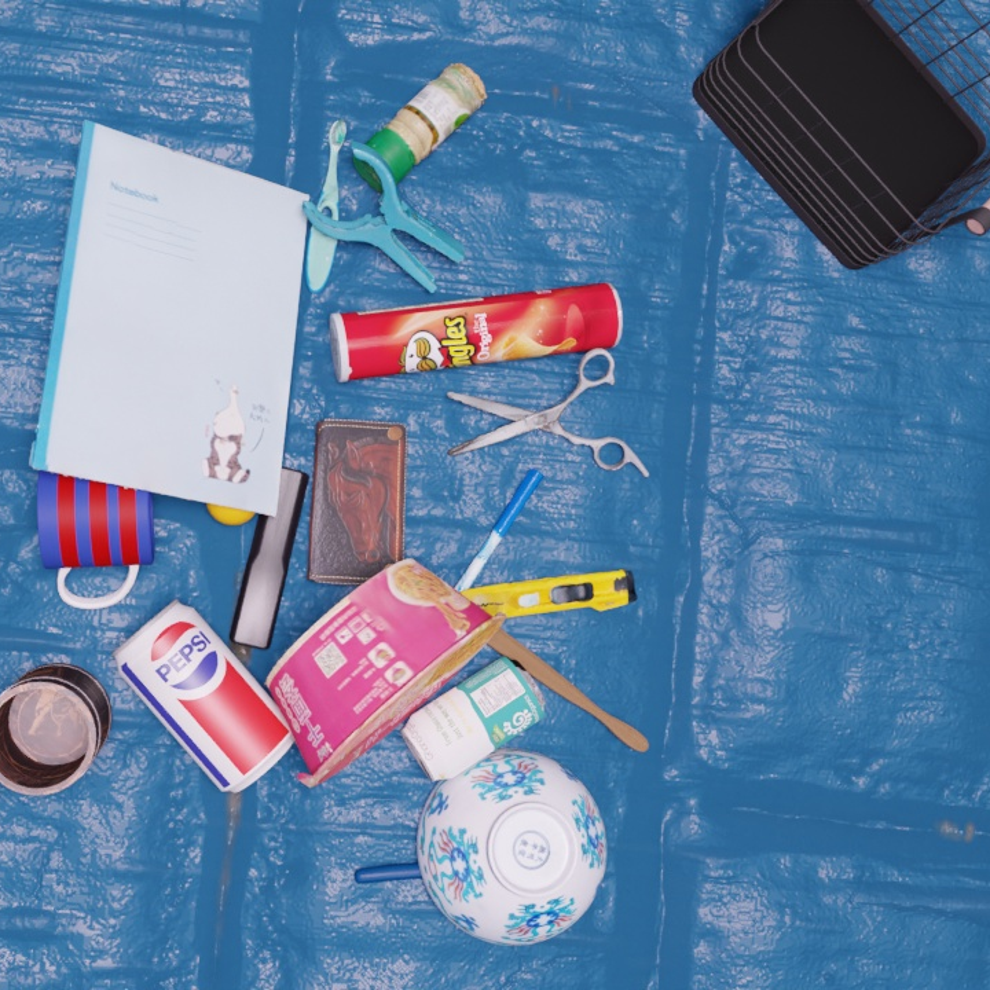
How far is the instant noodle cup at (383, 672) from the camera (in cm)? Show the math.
Edge pixels: (300, 781), (499, 615)
Actual size ≈ 18.1 cm
Size in the image = √((499 − 300)² + (781 − 615)²) = 259 px
Focal length ≈ 1260 px
Distance from the camera = focal length × actual size / size in the image = 1260 × 18.1 / 259 = 88.1 cm
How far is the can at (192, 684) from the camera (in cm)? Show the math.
Edge pixels: (142, 625), (268, 770)
Actual size ≈ 13.8 cm
Size in the image = √((268 − 142)² + (770 − 625)²) = 192 px
Distance from the camera = focal length × actual size / size in the image = 1260 × 13.8 / 192 = 90.6 cm
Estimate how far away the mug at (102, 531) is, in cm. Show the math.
Edge pixels: (95, 481), (95, 609)
Actual size ≈ 9.2 cm
Size in the image = 609 − 481 = 128 px
Distance from the camera = focal length × actual size / size in the image = 1260 × 9.2 / 128 = 90.6 cm
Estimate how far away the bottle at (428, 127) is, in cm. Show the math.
Edge pixels: (364, 179), (477, 74)
Actual size ≈ 11.7 cm
Size in the image = √((477 − 364)² + (179 − 74)²) = 154 px
Distance from the camera = focal length × actual size / size in the image = 1260 × 11.7 / 154 = 95.7 cm
